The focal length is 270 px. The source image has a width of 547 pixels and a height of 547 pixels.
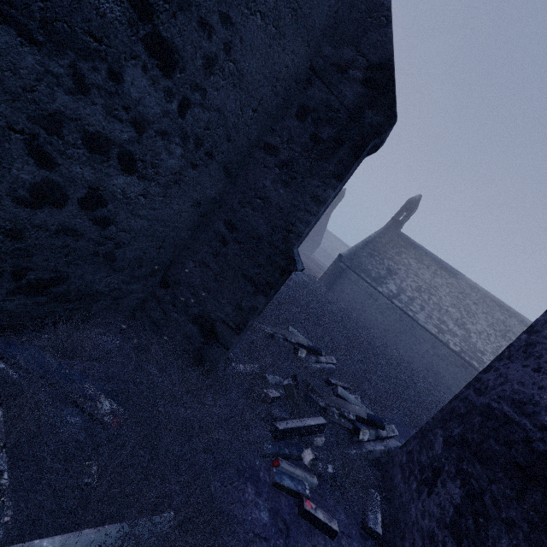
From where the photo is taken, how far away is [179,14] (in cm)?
183

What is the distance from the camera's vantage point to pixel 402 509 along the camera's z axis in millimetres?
3666

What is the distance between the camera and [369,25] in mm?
2783

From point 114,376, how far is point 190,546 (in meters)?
1.67

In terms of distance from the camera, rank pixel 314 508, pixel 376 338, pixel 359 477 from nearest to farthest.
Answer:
pixel 314 508 < pixel 359 477 < pixel 376 338

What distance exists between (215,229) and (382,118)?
2195 mm

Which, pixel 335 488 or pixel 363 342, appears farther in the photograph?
pixel 363 342

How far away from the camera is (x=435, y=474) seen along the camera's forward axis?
3.61 metres

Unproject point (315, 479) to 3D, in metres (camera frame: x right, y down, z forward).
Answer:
(0.58, 2.80, 3.73)

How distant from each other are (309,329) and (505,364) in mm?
5394

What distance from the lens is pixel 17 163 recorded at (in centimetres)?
174

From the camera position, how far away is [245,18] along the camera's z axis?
7.02 ft

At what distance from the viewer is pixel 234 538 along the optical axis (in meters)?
2.21

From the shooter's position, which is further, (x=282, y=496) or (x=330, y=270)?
(x=330, y=270)

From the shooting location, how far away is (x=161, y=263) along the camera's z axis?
10.8 feet

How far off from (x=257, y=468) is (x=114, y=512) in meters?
2.07

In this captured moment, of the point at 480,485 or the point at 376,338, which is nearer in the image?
the point at 480,485

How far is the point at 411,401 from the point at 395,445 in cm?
520

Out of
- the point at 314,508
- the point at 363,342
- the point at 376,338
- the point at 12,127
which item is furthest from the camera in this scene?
the point at 376,338

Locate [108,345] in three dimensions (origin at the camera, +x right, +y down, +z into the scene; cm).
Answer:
(-179, 78, 296)

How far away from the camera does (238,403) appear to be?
11.8ft

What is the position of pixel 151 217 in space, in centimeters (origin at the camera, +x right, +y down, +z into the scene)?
(-123, -56, 275)

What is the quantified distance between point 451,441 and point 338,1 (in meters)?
5.47
